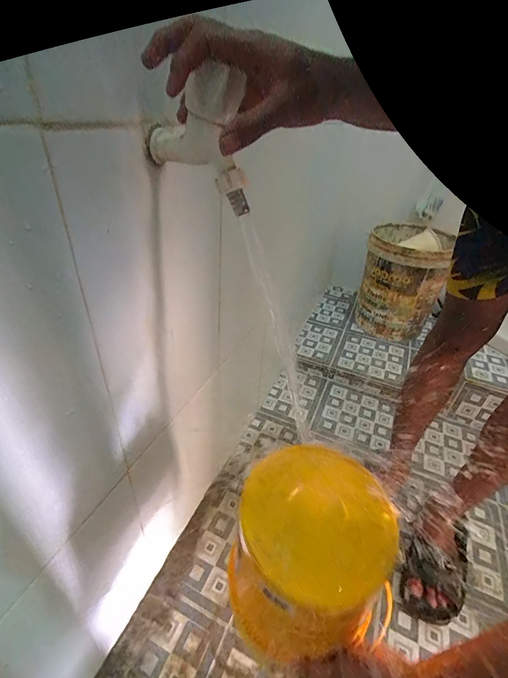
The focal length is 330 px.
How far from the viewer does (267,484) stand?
370 millimetres

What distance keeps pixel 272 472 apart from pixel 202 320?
10.24 inches

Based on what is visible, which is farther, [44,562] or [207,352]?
[207,352]

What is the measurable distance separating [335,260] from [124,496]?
4.249 feet

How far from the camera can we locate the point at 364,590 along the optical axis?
0.959ft

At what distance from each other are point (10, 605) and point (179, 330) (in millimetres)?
340

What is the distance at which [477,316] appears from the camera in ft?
2.083

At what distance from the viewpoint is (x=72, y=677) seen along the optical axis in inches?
18.50

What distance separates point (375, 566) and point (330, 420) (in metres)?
0.702

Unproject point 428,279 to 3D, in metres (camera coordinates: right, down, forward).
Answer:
(0.580, -0.197, 1.094)

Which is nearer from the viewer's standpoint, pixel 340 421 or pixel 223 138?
pixel 223 138

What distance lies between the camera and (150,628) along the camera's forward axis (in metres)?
0.586

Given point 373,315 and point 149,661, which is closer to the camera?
point 149,661

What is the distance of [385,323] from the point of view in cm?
120.9

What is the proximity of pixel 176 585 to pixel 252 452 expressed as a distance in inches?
13.32

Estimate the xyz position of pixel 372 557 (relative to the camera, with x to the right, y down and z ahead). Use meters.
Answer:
(0.113, 0.208, 0.313)

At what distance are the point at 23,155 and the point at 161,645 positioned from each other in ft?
2.445

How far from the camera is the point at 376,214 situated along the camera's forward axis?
1.485m

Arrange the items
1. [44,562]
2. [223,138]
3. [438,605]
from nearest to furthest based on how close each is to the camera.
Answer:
[223,138], [44,562], [438,605]

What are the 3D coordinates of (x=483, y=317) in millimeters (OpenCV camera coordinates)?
(439, -41, 631)

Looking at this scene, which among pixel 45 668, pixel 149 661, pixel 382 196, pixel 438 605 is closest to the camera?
pixel 45 668

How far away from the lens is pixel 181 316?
1.543 ft

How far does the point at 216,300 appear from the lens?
54.5cm
